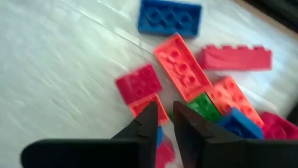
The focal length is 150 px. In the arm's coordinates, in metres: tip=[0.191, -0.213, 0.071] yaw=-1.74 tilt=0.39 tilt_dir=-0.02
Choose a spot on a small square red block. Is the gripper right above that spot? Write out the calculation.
Small square red block: pixel (139, 84)
Spot straight below the gripper: (160, 101)
Error right in the image ≈ -0.023 m
Error up in the image ≈ 0.019 m
Image right, in the arm's axes = (cos(yaw), sin(yaw)) = (cos(-1.74), sin(-1.74)) = (-0.168, -0.986)
Image up, in the arm's axes = (-sin(yaw), cos(yaw)) = (0.986, -0.168)
Move = error right * image right + error up * image up = -0.023 * (-0.168, -0.986) + 0.019 * (0.986, -0.168) = (0.023, 0.019) m
New position = tip + move = (0.191, -0.213) + (0.023, 0.019) = (0.214, -0.194) m
Length of the move = sqrt(0.023^2 + 0.019^2) = 0.030 m
Lined up (within 0.02 m)? 0.030 >= 0.02, so no
